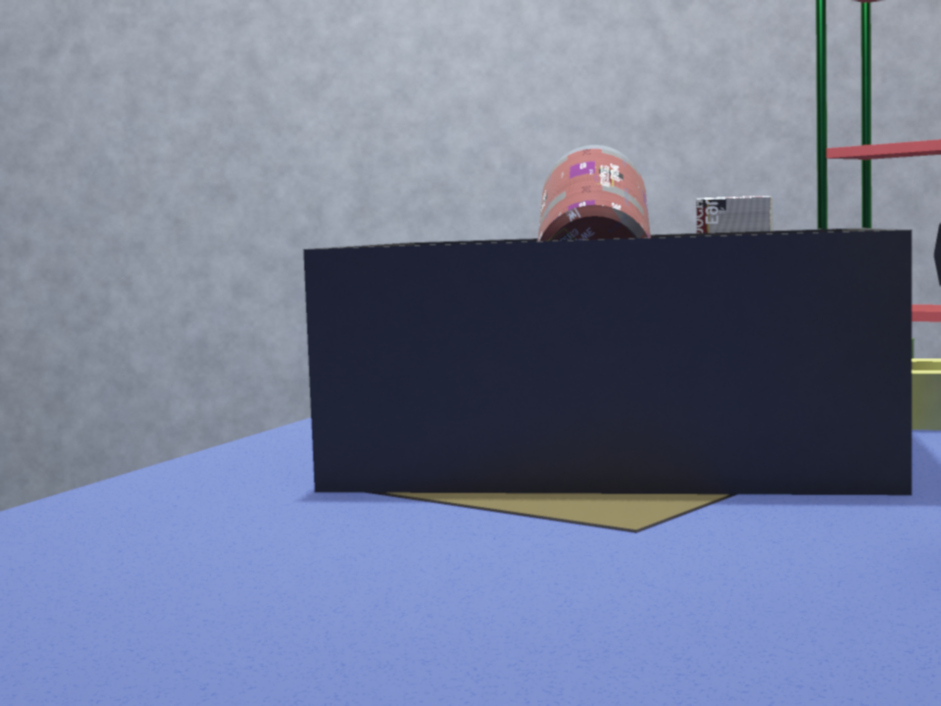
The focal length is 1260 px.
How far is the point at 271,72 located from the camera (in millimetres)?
3498

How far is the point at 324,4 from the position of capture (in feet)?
11.42

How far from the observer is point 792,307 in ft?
2.66

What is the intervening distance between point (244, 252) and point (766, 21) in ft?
5.21

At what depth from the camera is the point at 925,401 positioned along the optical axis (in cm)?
105.1

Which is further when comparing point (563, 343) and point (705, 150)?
point (705, 150)

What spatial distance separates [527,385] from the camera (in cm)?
84.7

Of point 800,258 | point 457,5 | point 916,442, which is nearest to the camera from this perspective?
point 800,258

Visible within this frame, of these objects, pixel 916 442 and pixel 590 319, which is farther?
pixel 916 442

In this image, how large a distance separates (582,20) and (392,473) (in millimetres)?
2826

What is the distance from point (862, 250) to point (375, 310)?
1.054ft

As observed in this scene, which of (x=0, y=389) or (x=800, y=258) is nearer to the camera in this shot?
(x=800, y=258)

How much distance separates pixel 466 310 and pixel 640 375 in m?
0.12

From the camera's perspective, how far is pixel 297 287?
3.56 m

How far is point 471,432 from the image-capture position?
85.7 cm

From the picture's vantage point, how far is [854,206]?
3537mm

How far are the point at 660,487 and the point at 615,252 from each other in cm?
15.9

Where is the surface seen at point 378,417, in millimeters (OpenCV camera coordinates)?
(-63, 44, 868)

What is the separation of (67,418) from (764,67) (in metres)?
2.20

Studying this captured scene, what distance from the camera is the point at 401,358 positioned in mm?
861

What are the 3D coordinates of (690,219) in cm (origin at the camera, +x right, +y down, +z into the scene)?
(61.9, -37.6, 354.0)

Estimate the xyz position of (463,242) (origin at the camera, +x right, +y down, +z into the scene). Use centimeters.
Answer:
(-0.7, -10.0, 113.6)

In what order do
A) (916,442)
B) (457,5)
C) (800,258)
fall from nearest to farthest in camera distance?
(800,258)
(916,442)
(457,5)
